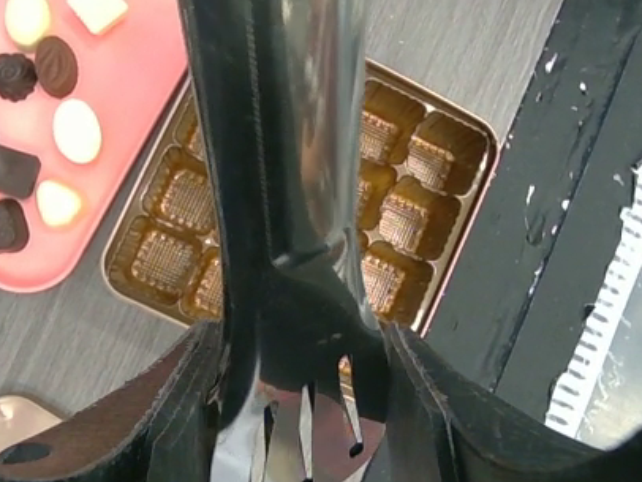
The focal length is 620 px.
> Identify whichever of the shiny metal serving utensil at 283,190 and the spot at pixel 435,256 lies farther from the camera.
That would be the spot at pixel 435,256.
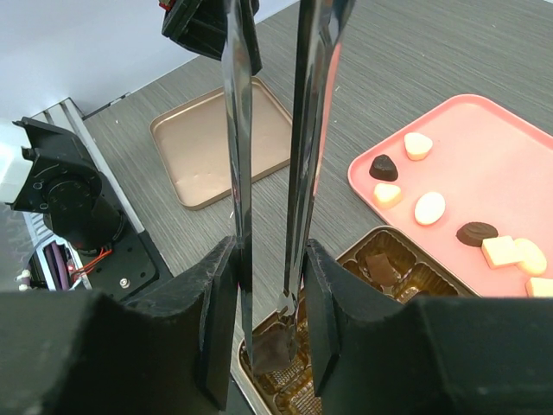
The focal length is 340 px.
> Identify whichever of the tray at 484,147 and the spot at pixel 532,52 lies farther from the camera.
That would be the spot at pixel 532,52.
